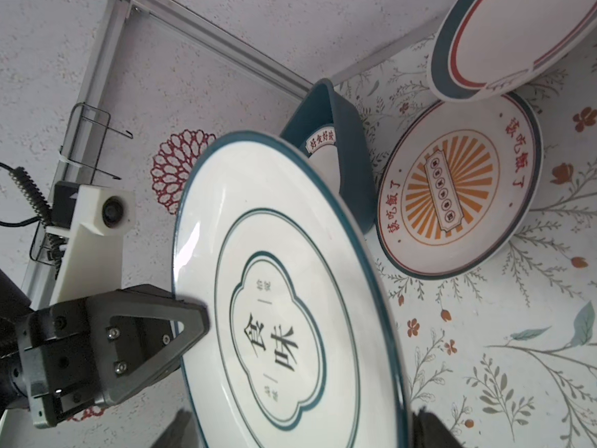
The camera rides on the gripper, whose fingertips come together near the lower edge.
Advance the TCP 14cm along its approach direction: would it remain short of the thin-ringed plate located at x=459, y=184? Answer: yes
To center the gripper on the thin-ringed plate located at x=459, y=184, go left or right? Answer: Horizontally, the thin-ringed plate located at x=459, y=184 is offset from the gripper to the right.
